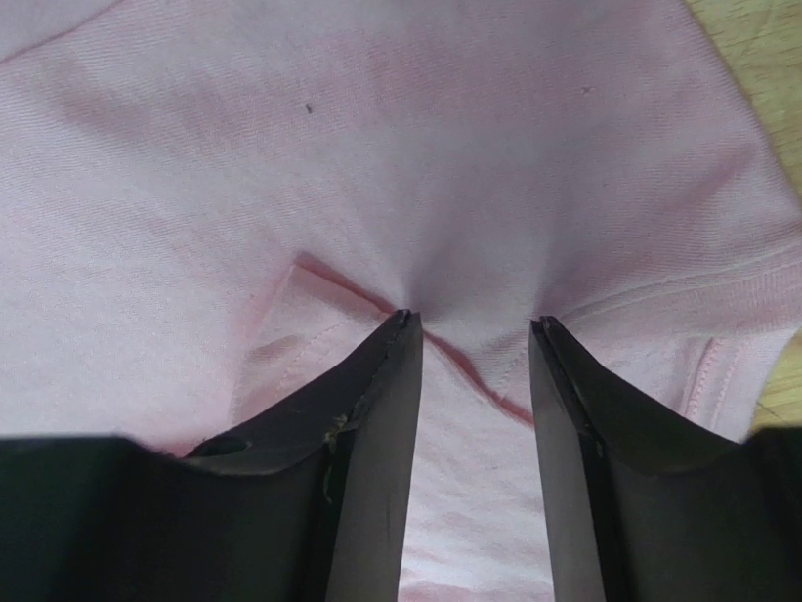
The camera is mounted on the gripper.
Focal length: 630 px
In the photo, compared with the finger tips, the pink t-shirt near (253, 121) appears higher.
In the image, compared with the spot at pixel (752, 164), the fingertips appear lower.
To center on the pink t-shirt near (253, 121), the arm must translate left.
